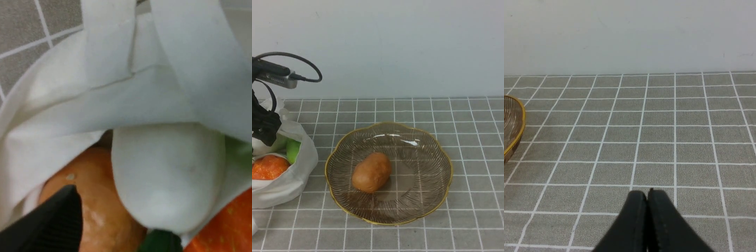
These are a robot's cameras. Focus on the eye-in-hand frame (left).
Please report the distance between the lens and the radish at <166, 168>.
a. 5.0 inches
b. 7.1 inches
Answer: a
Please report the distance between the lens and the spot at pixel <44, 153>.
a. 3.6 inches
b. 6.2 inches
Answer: b
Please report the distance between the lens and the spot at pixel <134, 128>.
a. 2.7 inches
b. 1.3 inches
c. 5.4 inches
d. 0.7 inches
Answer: c
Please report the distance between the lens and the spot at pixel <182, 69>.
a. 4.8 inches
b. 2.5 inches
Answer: a
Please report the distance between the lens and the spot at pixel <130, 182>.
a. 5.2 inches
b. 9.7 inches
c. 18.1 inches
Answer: a
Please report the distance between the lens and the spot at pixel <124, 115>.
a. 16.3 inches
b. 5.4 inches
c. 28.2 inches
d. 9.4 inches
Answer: b
